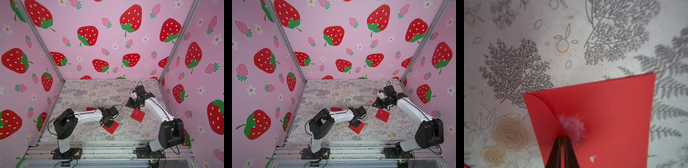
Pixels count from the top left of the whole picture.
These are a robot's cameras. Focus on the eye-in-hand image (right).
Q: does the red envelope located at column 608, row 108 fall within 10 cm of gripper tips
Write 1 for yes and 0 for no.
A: 1
